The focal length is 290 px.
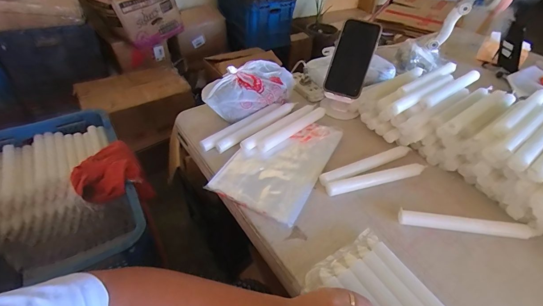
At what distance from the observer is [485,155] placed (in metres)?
0.431

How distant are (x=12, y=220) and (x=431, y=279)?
894mm

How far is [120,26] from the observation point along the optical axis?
1418 millimetres

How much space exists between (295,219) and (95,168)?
1.820ft

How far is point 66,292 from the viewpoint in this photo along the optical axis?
283 mm

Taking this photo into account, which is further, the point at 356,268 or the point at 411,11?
the point at 411,11

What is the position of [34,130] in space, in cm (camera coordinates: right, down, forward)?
(-67.6, -6.6, 85.4)

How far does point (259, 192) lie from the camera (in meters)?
0.475

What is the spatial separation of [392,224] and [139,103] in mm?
1192

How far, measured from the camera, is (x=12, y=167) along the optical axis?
81.1 cm

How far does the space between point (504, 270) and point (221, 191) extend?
0.437 m

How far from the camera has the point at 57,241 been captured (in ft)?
3.122

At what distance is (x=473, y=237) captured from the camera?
1.414 ft

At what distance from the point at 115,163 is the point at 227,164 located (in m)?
0.354

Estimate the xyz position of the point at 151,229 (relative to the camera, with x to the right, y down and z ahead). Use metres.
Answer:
(-0.547, 0.350, 1.339)

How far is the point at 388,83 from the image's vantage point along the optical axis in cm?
68.0

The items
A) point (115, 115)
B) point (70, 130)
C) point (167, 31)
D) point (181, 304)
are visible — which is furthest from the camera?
point (167, 31)

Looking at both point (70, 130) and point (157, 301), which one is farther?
point (70, 130)

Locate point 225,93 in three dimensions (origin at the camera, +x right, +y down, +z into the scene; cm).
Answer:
(-9.3, -12.1, 59.1)

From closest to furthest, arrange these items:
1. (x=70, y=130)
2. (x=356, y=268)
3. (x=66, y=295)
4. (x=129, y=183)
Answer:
(x=66, y=295), (x=356, y=268), (x=129, y=183), (x=70, y=130)

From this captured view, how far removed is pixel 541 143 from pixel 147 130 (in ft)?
4.854

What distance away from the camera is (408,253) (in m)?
0.412

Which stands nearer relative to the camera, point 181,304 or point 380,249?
point 181,304
